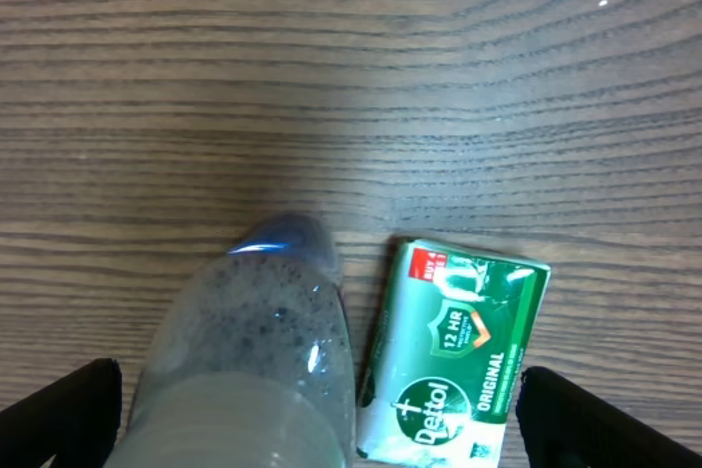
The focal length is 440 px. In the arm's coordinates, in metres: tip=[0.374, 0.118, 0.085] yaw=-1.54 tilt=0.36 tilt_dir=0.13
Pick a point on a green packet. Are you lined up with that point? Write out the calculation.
Green packet: pixel (464, 295)
Spot straight below the gripper: (329, 286)
Gap right in the picture ≈ 0.050 m
Gap up in the picture ≈ 0.004 m
Picture right, in the arm's axes = (cos(yaw), sin(yaw)) = (cos(-1.54), sin(-1.54)) = (0.031, -1.000)
Picture up, in the arm's axes = (-sin(yaw), cos(yaw)) = (1.000, 0.031)
Move = gap right × picture right + gap up × picture up = 0.050 × (0.031, -1.000) + 0.004 × (1.000, 0.031) = (0.006, -0.050) m
Goal = tip + move = (0.374, 0.118) + (0.006, -0.050) = (0.380, 0.068) m
Distance to move = √(0.006² + (-0.050)²) = 0.050 m
Lined up (within 0.02 m)? 0.050 ≥ 0.02, so no
